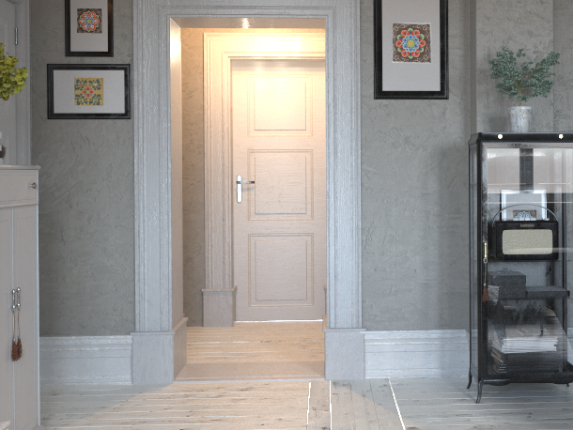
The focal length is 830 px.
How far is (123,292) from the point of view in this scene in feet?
16.9

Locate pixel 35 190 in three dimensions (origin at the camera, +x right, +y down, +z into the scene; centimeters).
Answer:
(-114, -12, 394)

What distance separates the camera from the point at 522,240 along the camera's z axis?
4.41 metres

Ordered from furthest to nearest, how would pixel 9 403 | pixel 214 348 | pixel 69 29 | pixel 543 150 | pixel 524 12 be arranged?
1. pixel 214 348
2. pixel 69 29
3. pixel 524 12
4. pixel 543 150
5. pixel 9 403

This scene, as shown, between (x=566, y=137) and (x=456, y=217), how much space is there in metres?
0.92

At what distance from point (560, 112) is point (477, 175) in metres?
0.95

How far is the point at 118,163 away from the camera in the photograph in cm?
511

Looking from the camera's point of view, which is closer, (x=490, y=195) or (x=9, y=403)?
(x=9, y=403)

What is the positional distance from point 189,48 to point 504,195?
11.1 ft

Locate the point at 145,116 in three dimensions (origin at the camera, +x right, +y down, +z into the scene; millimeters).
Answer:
(-838, -589, 5070)

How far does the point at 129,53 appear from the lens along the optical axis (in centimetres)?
507

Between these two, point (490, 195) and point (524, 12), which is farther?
point (524, 12)

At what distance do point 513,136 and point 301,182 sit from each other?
2869mm

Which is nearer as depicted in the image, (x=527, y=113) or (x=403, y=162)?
(x=527, y=113)

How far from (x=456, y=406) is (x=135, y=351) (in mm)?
1933

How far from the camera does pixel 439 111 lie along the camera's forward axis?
5.01m

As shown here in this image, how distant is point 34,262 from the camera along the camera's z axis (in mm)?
3954

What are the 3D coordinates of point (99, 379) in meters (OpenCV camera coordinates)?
(-1.11, 0.98, 5.16)

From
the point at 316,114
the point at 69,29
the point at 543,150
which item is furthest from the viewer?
the point at 316,114

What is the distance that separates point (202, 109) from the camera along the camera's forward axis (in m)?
6.87

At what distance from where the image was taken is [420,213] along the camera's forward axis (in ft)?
16.5

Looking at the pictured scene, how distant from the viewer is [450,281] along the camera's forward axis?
199 inches

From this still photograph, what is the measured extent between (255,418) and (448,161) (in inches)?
75.0
